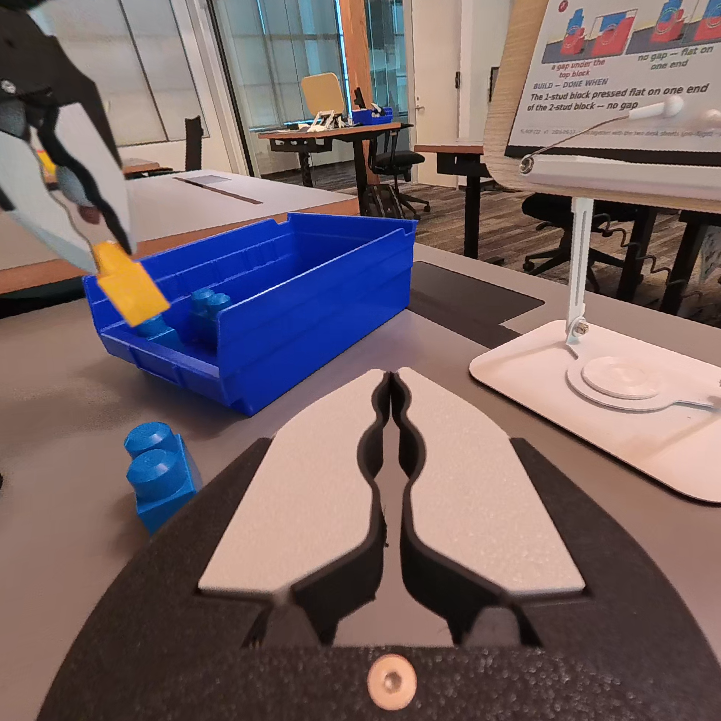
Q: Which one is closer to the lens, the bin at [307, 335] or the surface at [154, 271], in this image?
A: The bin at [307, 335]
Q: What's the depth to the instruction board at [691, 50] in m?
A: About 0.231m
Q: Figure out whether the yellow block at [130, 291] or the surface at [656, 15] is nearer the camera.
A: The surface at [656, 15]
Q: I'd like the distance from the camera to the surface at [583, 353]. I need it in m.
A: About 0.365m
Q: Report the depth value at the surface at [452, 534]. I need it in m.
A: About 0.069m
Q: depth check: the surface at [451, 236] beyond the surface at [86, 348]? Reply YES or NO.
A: YES
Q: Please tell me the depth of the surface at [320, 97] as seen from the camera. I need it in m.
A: About 3.184m
